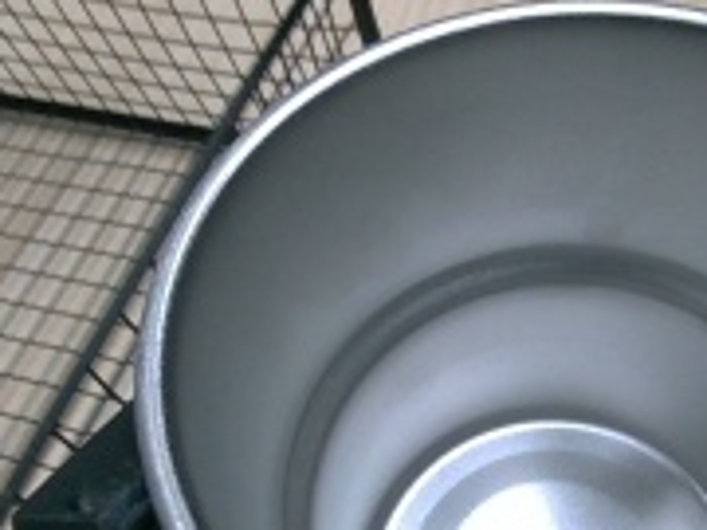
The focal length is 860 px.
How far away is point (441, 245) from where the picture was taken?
0.313ft

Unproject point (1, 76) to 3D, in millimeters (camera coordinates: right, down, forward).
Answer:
(-151, -82, 416)

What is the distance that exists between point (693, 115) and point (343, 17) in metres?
0.323

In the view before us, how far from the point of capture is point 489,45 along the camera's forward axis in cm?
8.2

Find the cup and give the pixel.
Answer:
[618,398]

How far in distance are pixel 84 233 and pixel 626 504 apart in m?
0.276

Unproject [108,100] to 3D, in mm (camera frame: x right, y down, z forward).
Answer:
(-101, -69, 392)

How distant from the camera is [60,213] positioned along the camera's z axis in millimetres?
352

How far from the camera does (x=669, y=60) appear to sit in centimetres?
8.1

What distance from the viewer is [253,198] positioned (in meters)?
0.076

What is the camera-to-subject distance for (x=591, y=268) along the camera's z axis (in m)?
0.099

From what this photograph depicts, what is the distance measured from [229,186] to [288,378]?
23mm

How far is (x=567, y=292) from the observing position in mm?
101

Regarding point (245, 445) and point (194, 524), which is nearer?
point (194, 524)

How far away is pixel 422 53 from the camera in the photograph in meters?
0.081

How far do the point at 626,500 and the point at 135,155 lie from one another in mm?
291

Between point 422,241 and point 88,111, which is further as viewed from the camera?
point 88,111

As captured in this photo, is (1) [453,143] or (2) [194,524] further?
(1) [453,143]
